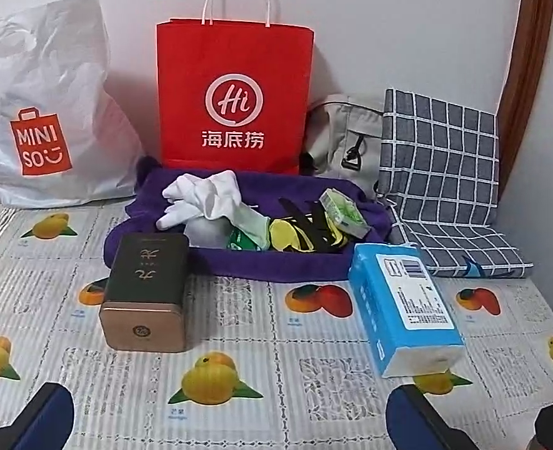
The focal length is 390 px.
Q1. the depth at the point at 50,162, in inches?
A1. 18.8 in

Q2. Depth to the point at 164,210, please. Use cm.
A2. 54.1 cm

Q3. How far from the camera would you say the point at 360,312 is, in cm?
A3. 44.6 cm

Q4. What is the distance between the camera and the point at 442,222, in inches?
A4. 25.4 in

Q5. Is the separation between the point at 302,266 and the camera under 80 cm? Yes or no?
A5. yes

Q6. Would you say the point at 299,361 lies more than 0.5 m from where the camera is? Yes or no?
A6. no

